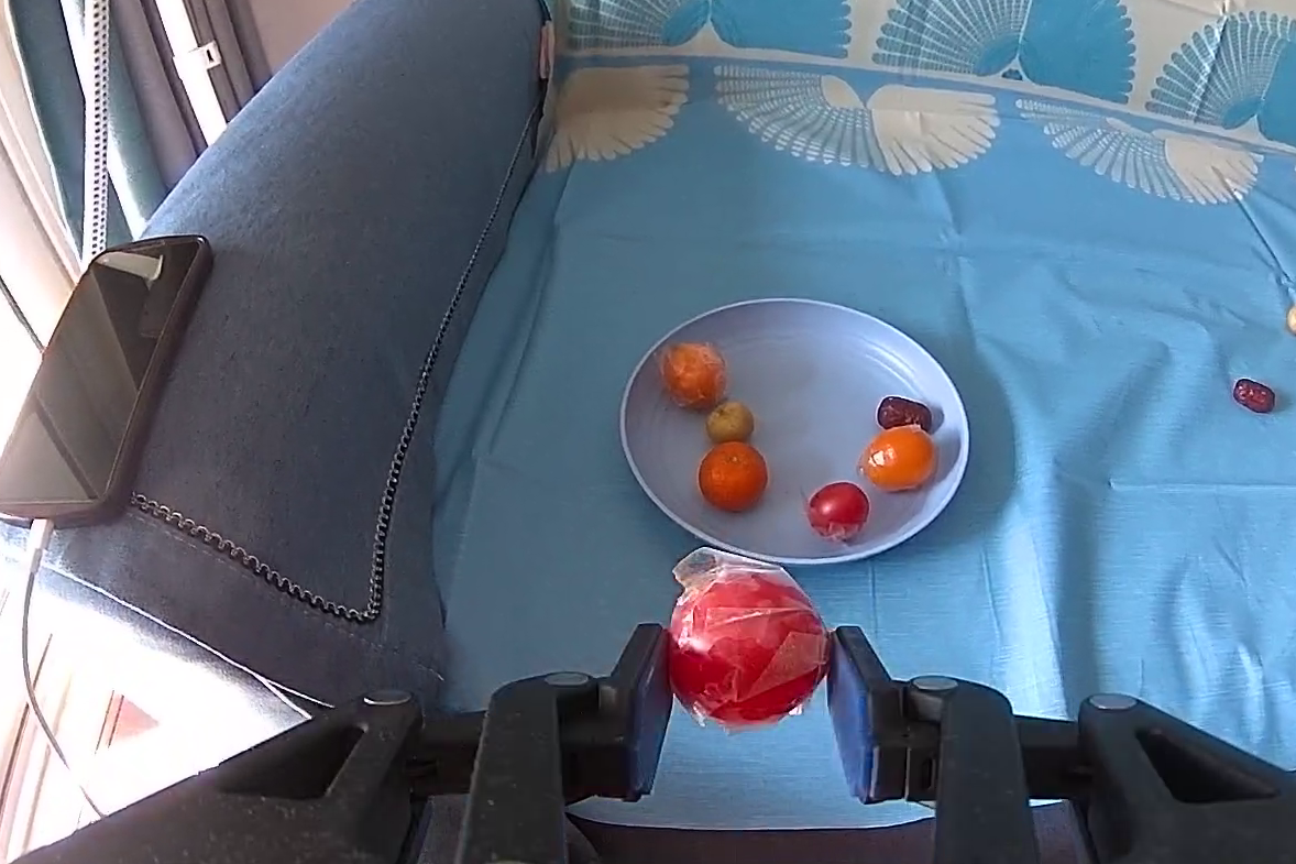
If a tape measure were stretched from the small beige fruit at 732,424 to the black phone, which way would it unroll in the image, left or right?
left
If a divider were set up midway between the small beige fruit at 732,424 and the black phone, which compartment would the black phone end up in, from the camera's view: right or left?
left
